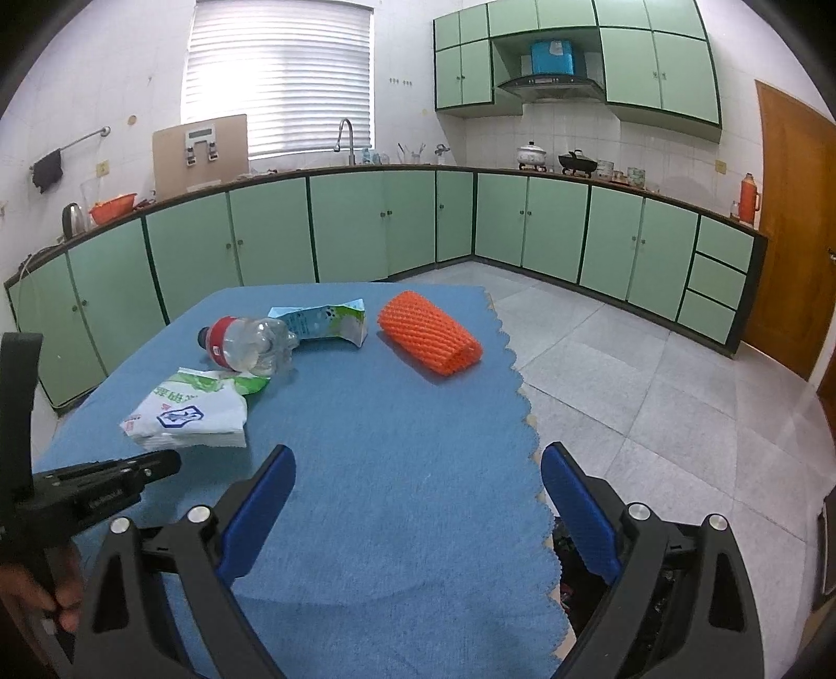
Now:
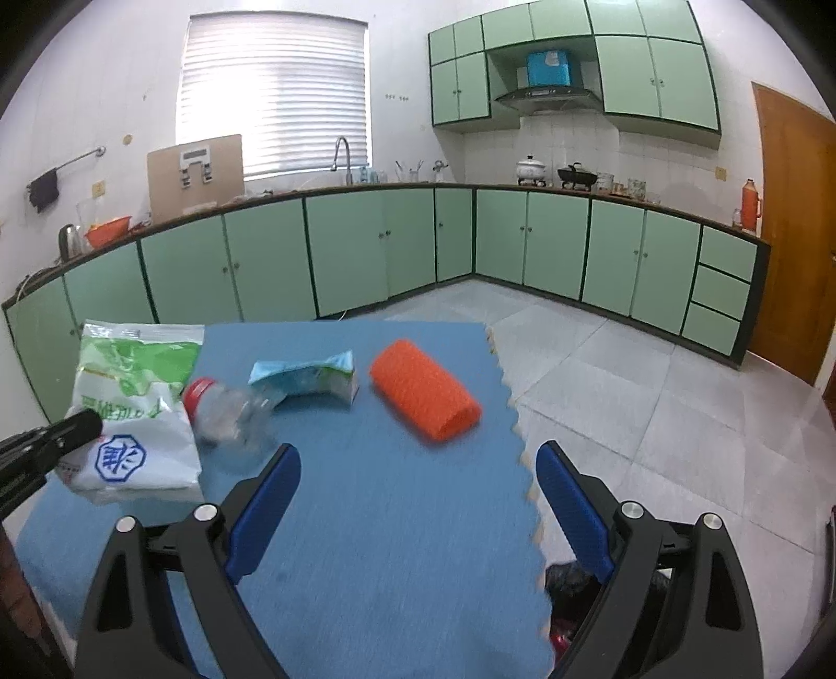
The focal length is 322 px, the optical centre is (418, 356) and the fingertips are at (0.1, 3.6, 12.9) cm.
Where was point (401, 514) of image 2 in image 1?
[408, 437]
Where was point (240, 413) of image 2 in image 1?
[261, 346]
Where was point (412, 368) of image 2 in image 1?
[418, 313]
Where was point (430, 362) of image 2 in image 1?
[434, 309]
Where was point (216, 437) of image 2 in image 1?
[242, 371]
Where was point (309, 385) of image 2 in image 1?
[321, 329]
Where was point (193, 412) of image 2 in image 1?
[221, 345]
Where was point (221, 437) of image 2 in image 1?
[246, 369]
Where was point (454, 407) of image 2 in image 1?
[457, 345]
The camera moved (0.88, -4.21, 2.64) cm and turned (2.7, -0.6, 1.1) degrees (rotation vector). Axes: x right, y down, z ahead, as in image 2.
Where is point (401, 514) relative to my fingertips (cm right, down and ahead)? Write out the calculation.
Same point in image 1: (408, 437)
Lens distortion: too large to triangulate
Depth ≈ 21.8 cm
Right of the camera ≈ -1.3 cm
Down from the camera ≈ 11.7 cm
From the fingertips = (right, down, depth) - fingertips = (-1.3, 11.7, 21.8) - (0.1, 3.6, 12.9) = (-1.4, 8.1, 8.9) cm
Between the fingers? no
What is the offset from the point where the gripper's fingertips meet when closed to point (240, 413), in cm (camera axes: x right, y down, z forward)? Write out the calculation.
Same point in image 1: (261, 346)
Lens distortion: too large to triangulate
Depth ≈ 25.5 cm
Right of the camera ≈ -16.1 cm
Down from the camera ≈ 5.2 cm
From the fingertips = (right, down, depth) - fingertips = (-16.1, 5.2, 25.5) - (0.1, 3.6, 12.9) = (-16.2, 1.6, 12.6) cm
Between the fingers? no
